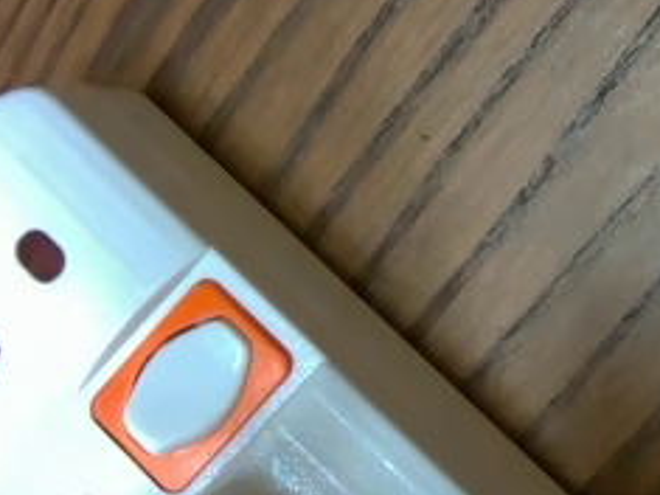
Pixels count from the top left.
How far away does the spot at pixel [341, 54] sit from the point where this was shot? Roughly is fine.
0.12 m
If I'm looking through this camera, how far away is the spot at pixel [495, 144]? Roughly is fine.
0.11 m
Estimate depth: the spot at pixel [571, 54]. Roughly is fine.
0.10 m
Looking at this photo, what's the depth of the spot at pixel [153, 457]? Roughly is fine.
0.11 m
